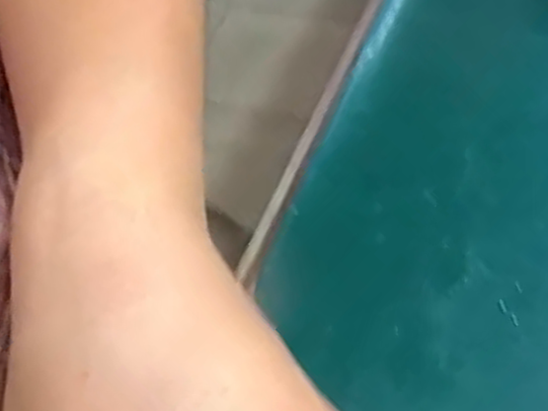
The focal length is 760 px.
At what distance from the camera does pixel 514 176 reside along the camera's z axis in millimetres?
303

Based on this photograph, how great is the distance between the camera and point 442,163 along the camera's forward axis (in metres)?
0.310

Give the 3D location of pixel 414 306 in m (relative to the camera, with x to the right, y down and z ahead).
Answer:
(0.049, 0.035, 0.257)

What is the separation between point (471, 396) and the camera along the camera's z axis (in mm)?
236

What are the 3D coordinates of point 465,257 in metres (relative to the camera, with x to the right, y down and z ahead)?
(0.072, 0.019, 0.274)

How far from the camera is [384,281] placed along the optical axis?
0.267 m

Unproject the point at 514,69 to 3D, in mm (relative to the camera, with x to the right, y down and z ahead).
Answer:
(118, -66, 355)

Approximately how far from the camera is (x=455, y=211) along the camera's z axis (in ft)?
0.953

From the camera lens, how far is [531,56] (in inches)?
14.13

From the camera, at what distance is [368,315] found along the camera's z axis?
25.9 centimetres

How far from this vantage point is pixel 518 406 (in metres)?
0.231

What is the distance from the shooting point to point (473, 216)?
0.288m
